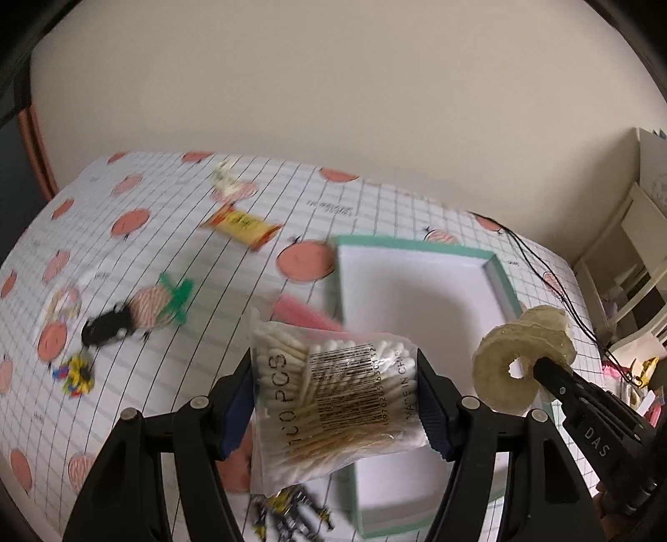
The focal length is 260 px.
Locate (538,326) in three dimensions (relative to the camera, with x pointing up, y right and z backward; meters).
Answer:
(-0.029, 0.153, -0.144)

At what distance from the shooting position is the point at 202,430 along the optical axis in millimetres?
63

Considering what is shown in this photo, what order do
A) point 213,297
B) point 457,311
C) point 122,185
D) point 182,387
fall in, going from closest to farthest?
1. point 182,387
2. point 213,297
3. point 457,311
4. point 122,185

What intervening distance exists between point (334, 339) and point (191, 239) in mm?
277

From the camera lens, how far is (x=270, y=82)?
356mm

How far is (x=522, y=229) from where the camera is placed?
1.508ft

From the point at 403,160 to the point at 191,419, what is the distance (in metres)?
0.50

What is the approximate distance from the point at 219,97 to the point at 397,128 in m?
0.36

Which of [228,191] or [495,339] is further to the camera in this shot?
[228,191]

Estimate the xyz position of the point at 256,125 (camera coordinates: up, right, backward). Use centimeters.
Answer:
(32.7, -15.3, -42.7)

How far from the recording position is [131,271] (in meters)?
0.25

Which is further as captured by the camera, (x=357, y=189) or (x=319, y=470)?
(x=357, y=189)

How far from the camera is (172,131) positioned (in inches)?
17.38

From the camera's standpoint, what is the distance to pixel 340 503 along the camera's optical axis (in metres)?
0.15

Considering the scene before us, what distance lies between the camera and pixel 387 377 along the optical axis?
3.72 inches

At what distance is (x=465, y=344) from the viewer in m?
0.25

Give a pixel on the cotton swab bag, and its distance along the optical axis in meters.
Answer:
(333, 400), 0.092 meters

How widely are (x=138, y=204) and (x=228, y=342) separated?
1.029ft
